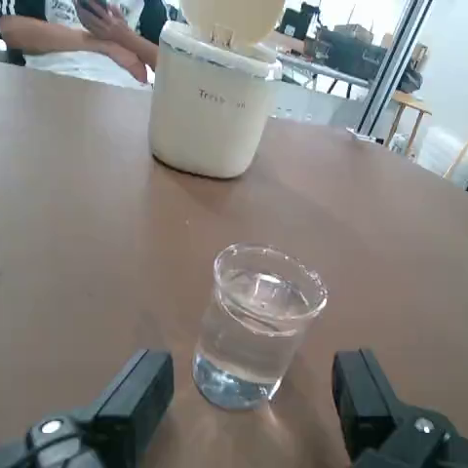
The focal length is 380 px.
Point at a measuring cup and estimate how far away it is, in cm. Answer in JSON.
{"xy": [257, 327], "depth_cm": 17.1}
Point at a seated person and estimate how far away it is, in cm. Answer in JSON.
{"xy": [82, 29], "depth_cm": 107.2}
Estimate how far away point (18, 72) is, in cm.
52.5
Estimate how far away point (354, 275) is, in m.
0.358
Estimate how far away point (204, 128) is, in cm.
39.4
